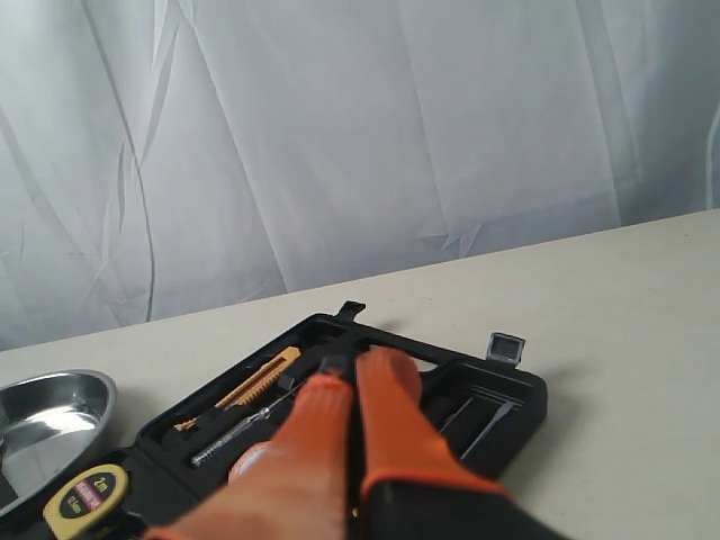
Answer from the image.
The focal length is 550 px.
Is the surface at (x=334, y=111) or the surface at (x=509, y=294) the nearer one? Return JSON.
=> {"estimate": "surface at (x=509, y=294)"}
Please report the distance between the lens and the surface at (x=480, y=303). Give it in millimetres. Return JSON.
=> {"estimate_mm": 583}
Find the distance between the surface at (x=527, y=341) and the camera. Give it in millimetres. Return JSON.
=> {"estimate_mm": 500}
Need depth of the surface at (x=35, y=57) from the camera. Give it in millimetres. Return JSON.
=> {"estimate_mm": 697}
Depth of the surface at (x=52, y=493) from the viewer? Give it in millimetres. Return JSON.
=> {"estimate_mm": 413}
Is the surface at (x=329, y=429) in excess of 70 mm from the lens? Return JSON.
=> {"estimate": true}
